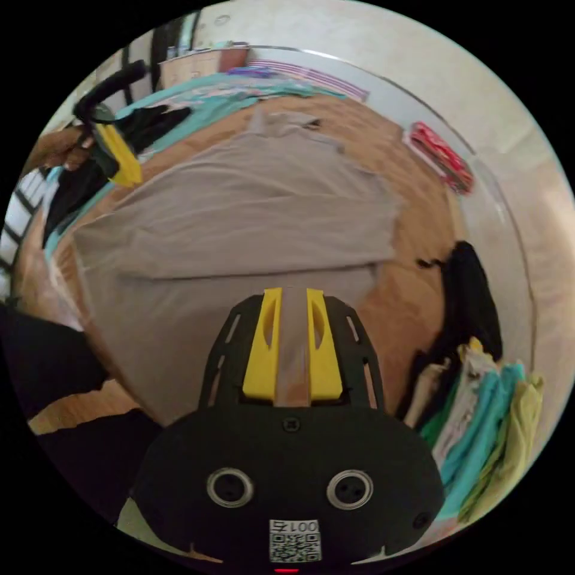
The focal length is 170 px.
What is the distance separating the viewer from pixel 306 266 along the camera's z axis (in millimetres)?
291

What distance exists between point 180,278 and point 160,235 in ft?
0.32

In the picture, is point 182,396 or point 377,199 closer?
point 182,396

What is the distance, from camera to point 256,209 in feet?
0.96

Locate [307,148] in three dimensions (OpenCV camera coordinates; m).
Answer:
(0.055, -0.431, 0.394)

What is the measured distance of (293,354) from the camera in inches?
9.92

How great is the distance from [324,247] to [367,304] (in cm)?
13.7

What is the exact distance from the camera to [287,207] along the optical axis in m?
0.31

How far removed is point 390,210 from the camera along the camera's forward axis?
404mm

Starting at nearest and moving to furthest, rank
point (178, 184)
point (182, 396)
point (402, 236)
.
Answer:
point (182, 396), point (178, 184), point (402, 236)

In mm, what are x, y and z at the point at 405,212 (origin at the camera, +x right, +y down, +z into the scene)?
(369, -254, 425)

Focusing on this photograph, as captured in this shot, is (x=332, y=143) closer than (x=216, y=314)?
No

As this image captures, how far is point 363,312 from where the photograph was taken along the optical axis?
0.30 m

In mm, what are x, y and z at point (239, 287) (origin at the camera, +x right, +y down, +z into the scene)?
(-78, -8, 258)

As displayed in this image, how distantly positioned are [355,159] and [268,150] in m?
0.31

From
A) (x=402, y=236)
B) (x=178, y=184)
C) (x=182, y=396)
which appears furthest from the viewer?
(x=402, y=236)

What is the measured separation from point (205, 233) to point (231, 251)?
0.199ft

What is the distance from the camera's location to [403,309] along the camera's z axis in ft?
1.05

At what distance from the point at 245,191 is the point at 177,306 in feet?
0.83

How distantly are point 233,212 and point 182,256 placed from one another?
0.398 ft

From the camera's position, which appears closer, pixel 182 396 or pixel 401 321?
pixel 182 396

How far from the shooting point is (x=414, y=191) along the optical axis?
0.49m

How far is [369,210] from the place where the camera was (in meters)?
0.38
